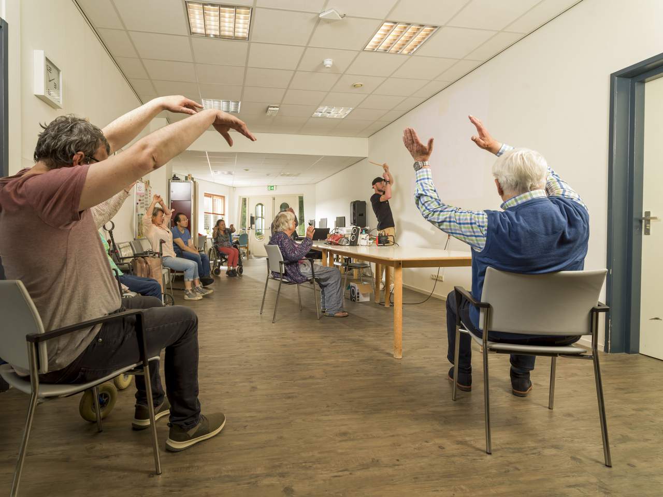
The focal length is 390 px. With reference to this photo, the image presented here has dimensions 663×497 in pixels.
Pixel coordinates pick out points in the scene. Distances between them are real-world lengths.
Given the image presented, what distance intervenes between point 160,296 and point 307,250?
1470 mm

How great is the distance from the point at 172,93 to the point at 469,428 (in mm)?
5592

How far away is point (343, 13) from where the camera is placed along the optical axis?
348 centimetres

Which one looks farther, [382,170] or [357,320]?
[382,170]

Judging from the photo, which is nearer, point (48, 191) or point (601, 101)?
point (48, 191)

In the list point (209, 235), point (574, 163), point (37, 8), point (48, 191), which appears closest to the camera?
point (48, 191)

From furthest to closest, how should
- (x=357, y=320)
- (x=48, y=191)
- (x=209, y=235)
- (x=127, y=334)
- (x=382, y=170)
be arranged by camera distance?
(x=209, y=235) > (x=382, y=170) > (x=357, y=320) > (x=127, y=334) > (x=48, y=191)

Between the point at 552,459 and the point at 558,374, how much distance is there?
110 cm

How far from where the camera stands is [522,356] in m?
2.13

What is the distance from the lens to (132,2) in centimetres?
329

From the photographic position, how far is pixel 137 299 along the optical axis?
1.79 meters

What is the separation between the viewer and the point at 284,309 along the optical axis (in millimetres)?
4523

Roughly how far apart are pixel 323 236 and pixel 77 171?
6.89 metres

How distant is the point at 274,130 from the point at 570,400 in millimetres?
6688

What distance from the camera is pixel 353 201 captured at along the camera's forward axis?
9008 millimetres

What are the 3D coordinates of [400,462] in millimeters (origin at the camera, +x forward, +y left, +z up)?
(1506, -270, -834)

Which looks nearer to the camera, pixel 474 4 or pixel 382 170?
pixel 474 4

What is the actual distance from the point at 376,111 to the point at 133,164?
19.1 ft

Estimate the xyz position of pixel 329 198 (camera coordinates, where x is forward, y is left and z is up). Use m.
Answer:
(11.59, 0.05, 1.50)

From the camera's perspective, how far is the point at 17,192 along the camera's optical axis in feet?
3.55

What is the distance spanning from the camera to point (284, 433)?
1.72 metres

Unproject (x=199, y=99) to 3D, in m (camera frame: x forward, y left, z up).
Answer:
(5.71, 1.95, 2.21)

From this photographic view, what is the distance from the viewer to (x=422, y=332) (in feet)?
11.5
